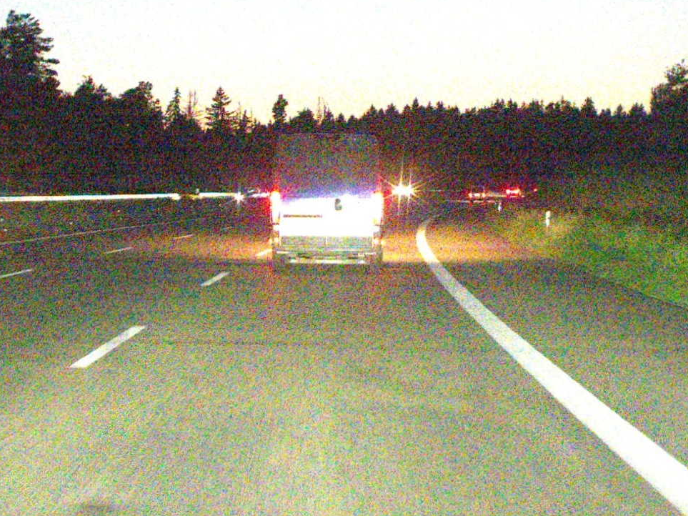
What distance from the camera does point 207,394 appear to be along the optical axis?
1867 centimetres

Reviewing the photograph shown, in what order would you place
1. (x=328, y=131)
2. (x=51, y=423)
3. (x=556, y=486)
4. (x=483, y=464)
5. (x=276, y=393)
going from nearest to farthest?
(x=556, y=486)
(x=483, y=464)
(x=51, y=423)
(x=276, y=393)
(x=328, y=131)

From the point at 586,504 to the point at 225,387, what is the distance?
7330mm

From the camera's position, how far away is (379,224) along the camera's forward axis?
42.3m

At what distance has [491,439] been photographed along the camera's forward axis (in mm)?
15617

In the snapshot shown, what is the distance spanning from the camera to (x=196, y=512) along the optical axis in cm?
1197

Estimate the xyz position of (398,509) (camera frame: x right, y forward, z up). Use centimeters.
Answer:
(27, 1207, -123)

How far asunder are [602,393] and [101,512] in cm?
809

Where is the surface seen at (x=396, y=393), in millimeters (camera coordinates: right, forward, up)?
(411, 18969, -1039)

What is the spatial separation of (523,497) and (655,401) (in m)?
6.10

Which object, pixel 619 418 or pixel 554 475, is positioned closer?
pixel 554 475

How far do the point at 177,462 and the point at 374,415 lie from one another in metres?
3.31

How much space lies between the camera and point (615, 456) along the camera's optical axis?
47.9 feet

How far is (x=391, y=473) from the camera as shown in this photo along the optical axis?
536 inches

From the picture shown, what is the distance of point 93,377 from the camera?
20.0 m

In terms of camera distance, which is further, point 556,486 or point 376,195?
point 376,195

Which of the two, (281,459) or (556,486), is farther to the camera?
(281,459)

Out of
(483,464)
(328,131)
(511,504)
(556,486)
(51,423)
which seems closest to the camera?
(511,504)

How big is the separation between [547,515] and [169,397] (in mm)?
6970

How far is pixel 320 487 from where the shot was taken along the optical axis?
42.1 feet

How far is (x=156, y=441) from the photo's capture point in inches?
596

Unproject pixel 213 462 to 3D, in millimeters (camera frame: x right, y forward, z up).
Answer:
(-747, 14015, -1161)

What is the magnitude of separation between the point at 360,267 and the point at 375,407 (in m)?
25.7
